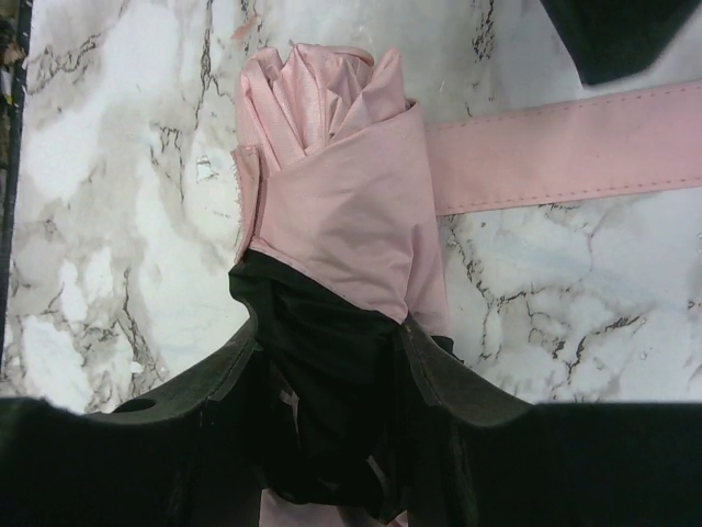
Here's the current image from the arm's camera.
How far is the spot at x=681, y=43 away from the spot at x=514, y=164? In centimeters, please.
5.4

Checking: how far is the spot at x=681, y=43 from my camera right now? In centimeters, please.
12.0

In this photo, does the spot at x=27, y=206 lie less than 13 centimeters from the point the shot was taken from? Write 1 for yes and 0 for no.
0

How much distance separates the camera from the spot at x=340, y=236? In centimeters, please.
10.2

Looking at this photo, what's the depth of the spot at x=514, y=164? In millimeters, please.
137

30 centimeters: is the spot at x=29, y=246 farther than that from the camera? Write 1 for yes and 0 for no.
0

